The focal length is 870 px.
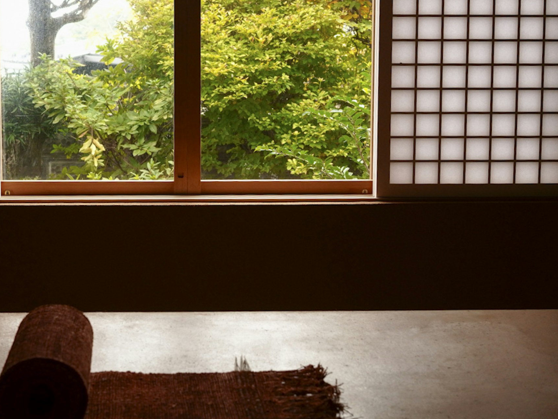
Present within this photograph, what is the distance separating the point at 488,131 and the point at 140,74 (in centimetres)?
187

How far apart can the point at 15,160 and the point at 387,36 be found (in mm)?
1801

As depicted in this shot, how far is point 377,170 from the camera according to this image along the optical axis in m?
3.74

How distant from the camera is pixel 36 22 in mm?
4031

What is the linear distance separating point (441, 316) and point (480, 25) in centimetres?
199

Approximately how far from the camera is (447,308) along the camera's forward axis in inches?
151

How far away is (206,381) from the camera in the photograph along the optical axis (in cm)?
164

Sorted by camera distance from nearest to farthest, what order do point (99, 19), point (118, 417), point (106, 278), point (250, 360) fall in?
point (118, 417) → point (250, 360) → point (106, 278) → point (99, 19)

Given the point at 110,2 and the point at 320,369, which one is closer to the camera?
the point at 320,369

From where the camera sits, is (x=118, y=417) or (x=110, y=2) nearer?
(x=118, y=417)

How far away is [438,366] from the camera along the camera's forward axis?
1776 mm

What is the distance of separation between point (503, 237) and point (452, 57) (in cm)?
78

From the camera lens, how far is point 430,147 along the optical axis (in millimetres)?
3817

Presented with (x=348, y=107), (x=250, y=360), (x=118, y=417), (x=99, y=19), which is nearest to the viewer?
(x=118, y=417)

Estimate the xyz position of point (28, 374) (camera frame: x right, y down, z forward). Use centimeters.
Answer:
(-40, 26, 137)

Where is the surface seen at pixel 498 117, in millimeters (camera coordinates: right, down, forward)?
(934, -398, 3824)

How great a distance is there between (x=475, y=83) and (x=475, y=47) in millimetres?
153

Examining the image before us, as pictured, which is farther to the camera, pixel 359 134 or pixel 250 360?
pixel 359 134

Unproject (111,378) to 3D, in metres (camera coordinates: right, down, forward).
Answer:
(-0.31, 0.31, 1.63)

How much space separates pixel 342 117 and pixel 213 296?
2.51 meters

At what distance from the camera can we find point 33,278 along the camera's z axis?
11.6ft

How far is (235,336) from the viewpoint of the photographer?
6.30 ft

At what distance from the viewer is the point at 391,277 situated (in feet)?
12.2
